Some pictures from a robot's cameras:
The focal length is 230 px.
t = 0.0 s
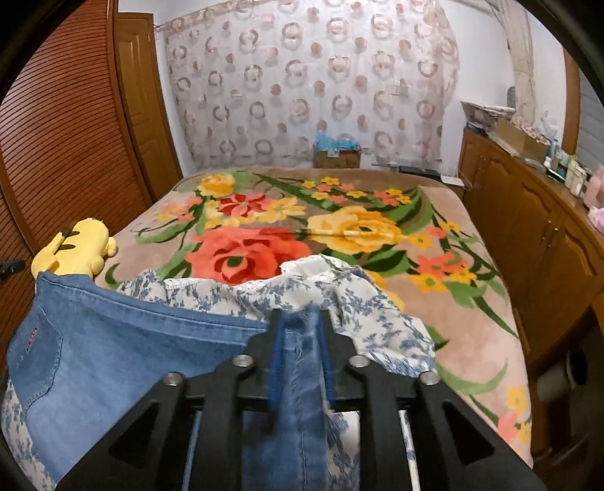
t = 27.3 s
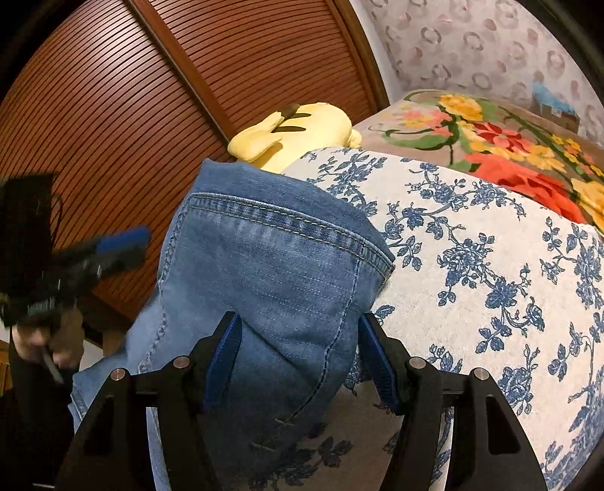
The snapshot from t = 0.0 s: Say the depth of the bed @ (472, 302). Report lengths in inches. Around 18.2 inches.
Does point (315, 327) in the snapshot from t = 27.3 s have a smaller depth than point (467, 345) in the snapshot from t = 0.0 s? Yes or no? Yes.
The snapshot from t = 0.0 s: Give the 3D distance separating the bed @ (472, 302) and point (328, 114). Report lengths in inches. Around 62.2 inches.
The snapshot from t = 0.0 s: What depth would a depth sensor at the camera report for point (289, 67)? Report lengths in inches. Around 52.2 inches.
